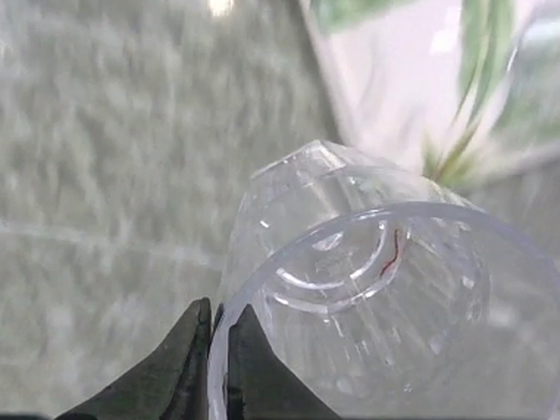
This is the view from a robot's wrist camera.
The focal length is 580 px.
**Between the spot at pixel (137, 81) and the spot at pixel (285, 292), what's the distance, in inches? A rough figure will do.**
It comes to 5 inches.

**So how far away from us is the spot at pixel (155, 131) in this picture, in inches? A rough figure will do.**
The spot at pixel (155, 131) sits about 12 inches away.

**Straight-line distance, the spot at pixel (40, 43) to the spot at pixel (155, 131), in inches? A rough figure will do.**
It's about 3 inches.

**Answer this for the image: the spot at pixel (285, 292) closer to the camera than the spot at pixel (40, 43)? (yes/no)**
Yes.

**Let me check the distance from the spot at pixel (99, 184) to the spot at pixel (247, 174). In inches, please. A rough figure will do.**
They're about 3 inches apart.

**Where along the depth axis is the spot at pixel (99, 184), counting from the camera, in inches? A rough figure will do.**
Its depth is about 12 inches.

